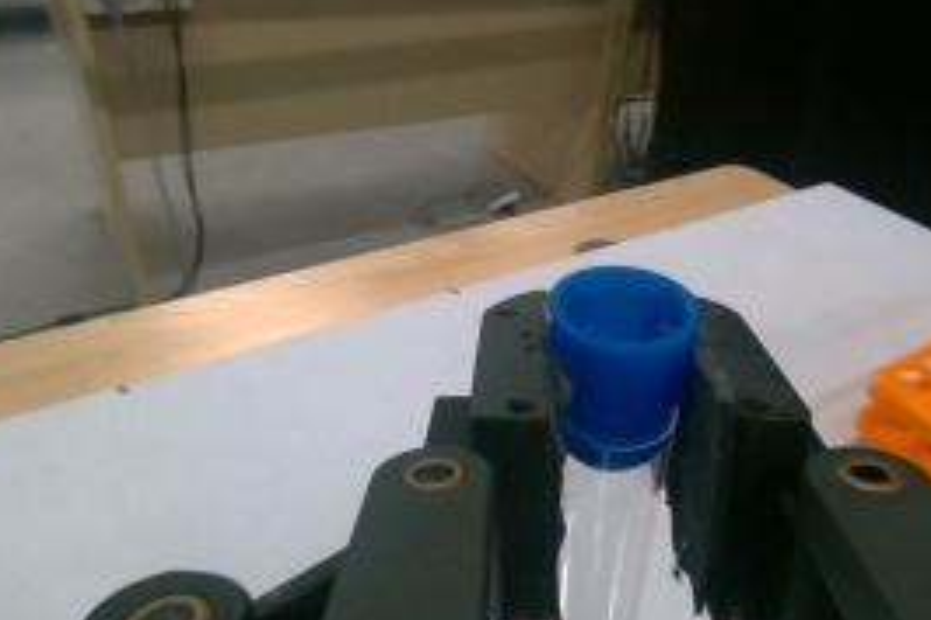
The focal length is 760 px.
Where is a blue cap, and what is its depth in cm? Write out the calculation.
Position in the image: (624, 313)
Opposite edges: (624, 267), (624, 467)
Size in pixels = 467 − 267 = 200 px
True size ≈ 3.0 cm
Depth = focal length × true size ÷ size in pixels = 760 × 3.0 ÷ 200 = 11.4 cm
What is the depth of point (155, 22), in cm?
134.6
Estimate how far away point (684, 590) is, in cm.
31.7
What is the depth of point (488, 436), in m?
0.081
